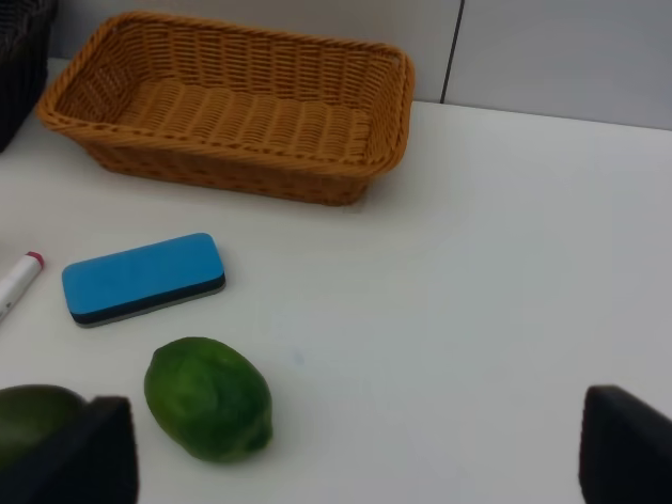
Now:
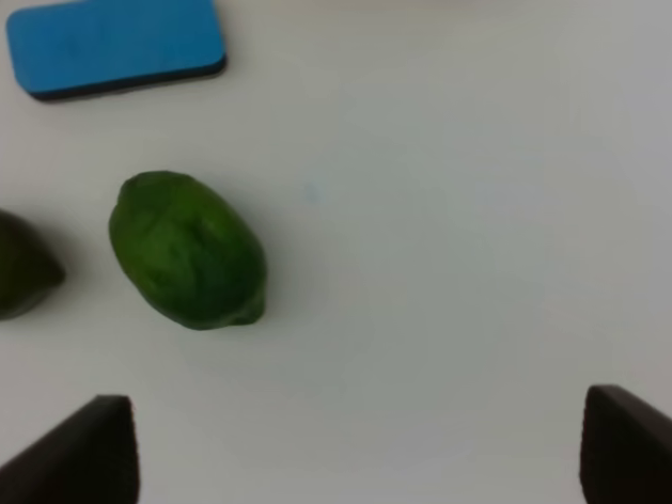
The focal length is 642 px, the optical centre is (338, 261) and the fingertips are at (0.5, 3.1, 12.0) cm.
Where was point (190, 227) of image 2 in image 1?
[209, 361]
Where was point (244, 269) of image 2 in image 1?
[253, 387]
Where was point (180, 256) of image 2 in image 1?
[204, 380]
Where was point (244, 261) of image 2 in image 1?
[253, 382]
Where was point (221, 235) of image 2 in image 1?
[234, 365]
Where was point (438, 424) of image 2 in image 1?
out of view
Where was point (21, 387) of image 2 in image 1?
out of view
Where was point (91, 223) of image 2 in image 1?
[128, 391]
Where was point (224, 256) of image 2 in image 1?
[238, 378]
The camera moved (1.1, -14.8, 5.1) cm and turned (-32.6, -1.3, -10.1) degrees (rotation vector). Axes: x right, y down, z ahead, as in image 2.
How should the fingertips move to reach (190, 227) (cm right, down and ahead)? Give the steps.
In image 1: (209, 361)
Lens distortion: small
Corrected for the turn = (209, 361) rotated by (32.6, 1.3, 10.1) degrees = (232, -45)
Disparity in y = -45 - 227 = -272 px
Pixels from centre = -45 - 261 = -306 px
Depth = (focal length * move down - pixels from centre * move ahead) / disparity = (642 * (-14.8) - (-306) * 5.1) / (-272) = (-9501.6 - (-1560.6)) / (-272) = -7941 / (-272) = 29.2 cm
Right of the camera = (x - centre x) * depth / focal length = (190 - 338) * 29.2 / 642 = -6.7 cm
Down from the camera = (y - centre y) * depth / focal length = (227 - 261) * 29.2 / 642 = -1.5 cm
Offset = (right, down, depth) - fingertips = (-6.7, -1.5, 29.2) - (0.5, 3.1, 12.0) = (-7.2, -4.6, 17.2) cm
Between the fingers? no
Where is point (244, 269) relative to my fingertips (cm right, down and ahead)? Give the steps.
In image 1: (253, 387)
Lens distortion: small
Corrected for the turn = (253, 387) rotated by (32.6, 1.3, 10.1) degrees = (276, -7)
Disparity in y = -7 - 269 = -276 px
Pixels from centre = -7 - 261 = -268 px
Depth = (focal length * move down - pixels from centre * move ahead) / disparity = (642 * (-14.8) - (-268) * 5.1) / (-276) = (-9501.6 - (-1366.8)) / (-276) = -8134.8 / (-276) = 29.5 cm
Right of the camera = (x - centre x) * depth / focal length = (244 - 338) * 29.5 / 642 = -4.3 cm
Down from the camera = (y - centre y) * depth / focal length = (269 - 261) * 29.5 / 642 = 0.4 cm
Offset = (right, down, depth) - fingertips = (-4.3, 0.4, 29.5) - (0.5, 3.1, 12.0) = (-4.8, -2.7, 17.5) cm
Between the fingers? no
